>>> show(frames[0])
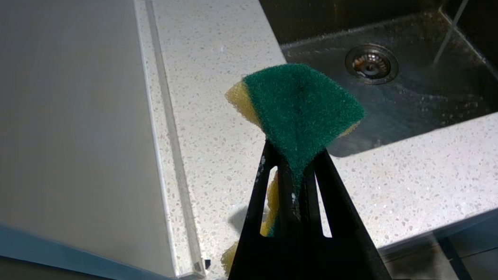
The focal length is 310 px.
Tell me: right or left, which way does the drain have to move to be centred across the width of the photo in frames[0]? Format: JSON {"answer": "left"}
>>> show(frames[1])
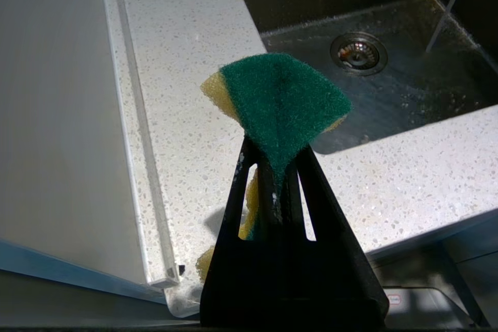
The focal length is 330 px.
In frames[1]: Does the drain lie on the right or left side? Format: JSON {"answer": "right"}
